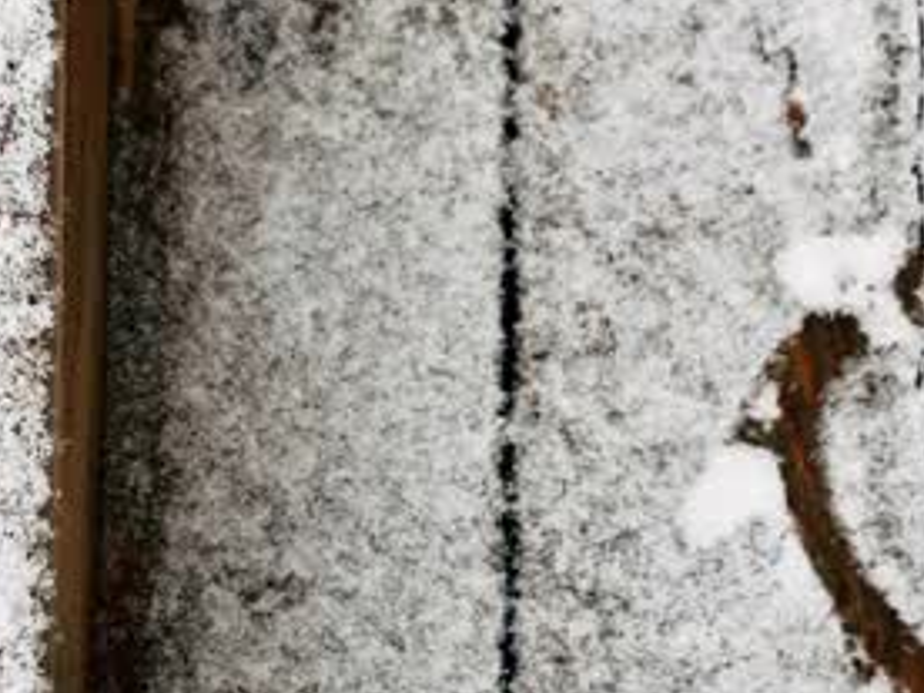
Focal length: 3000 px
**Question:** Determine the physical width of the clump of snow at pixel <848, 279>.
**Answer:** Close to 1.2 in.

**Question:** What's the distance from my viewpoint to the clump of snow at pixel <848, 279>?
**Answer:** I'd estimate 27.8 in.

